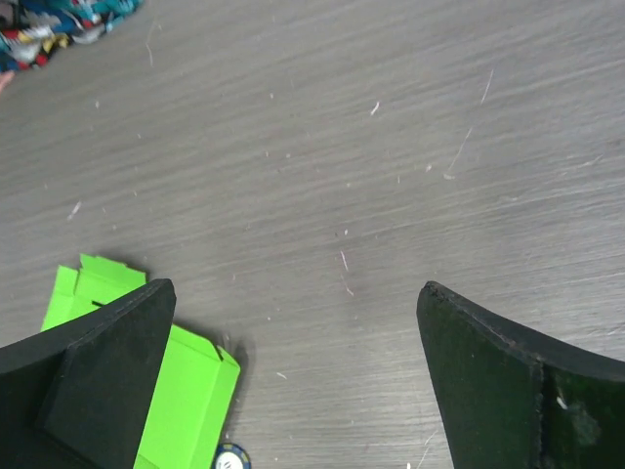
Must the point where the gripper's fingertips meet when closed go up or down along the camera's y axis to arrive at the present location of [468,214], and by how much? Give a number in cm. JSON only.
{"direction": "up", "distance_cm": 3.6}

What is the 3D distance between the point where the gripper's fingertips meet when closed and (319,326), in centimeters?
22.2

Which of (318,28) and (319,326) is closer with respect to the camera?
(319,326)

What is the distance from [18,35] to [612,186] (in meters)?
0.61

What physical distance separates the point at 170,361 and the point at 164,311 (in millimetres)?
286

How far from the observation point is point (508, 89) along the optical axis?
1.128 feet

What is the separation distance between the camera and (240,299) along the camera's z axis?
1.270 feet

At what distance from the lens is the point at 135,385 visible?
0.376 ft

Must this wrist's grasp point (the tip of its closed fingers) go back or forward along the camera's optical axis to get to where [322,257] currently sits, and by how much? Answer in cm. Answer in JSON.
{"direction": "forward", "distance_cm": 22.1}

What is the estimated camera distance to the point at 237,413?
0.37 metres

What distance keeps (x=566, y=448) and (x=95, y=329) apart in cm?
9.7

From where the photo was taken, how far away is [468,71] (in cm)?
35.5

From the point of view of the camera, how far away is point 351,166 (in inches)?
14.70

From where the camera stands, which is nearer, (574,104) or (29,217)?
(574,104)

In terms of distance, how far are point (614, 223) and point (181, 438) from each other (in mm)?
397

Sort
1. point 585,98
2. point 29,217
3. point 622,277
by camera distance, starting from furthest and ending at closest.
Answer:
1. point 29,217
2. point 585,98
3. point 622,277

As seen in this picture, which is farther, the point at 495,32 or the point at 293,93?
the point at 293,93

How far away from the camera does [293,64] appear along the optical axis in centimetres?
40.4

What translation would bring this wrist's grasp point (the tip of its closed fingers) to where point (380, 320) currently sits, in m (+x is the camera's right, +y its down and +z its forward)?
(0.063, 0.051, 0.199)

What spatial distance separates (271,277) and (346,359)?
9.7 centimetres

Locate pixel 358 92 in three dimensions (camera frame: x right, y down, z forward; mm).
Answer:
(41, -127, 381)

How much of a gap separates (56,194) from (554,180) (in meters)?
0.50

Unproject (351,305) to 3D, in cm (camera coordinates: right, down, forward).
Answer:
(3.2, 6.0, 35.7)

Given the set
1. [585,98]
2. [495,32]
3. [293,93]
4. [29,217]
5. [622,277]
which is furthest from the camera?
[29,217]

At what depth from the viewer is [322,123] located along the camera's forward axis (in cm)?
38.7

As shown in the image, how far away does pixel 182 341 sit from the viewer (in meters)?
0.39

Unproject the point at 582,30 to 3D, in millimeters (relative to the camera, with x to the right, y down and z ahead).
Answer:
(210, -159, 334)
